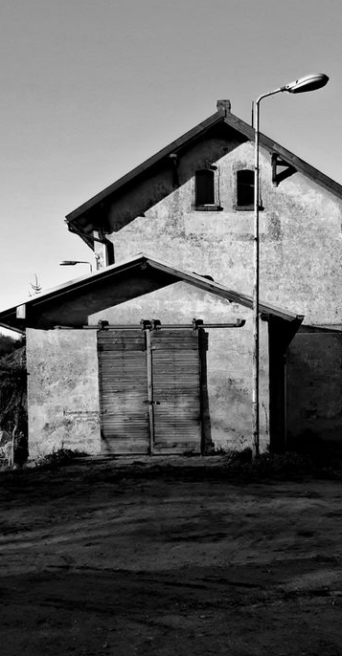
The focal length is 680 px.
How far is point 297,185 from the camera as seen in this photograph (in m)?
19.1

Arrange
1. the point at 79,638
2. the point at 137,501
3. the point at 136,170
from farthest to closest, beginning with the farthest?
the point at 136,170 > the point at 137,501 > the point at 79,638

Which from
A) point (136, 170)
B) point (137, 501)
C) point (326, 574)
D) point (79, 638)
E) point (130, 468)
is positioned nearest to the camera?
point (79, 638)

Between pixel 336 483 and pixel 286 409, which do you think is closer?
pixel 336 483

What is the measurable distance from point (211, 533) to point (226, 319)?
6577mm

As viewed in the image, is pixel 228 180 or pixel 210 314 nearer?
pixel 210 314

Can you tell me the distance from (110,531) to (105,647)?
3.84 metres

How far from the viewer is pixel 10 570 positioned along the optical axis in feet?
23.1

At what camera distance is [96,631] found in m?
5.13

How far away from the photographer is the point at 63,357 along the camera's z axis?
1430 centimetres

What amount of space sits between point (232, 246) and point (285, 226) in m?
1.63

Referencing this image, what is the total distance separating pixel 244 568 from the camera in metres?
6.91

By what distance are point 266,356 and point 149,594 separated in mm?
8594

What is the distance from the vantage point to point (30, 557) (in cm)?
755

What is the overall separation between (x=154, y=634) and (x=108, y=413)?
921 centimetres

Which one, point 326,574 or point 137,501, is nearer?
point 326,574

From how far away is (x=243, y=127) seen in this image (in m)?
18.8

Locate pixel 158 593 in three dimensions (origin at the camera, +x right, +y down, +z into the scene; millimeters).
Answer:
(-111, 2389, 6131)

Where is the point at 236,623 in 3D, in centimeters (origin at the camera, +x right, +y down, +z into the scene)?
(50, 227, 522)

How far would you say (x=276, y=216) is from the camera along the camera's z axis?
1913 centimetres

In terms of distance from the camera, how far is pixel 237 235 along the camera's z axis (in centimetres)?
1913

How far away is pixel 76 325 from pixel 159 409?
2519 millimetres

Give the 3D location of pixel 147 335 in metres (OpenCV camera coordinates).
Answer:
(-0.51, 0.15, 14.36)
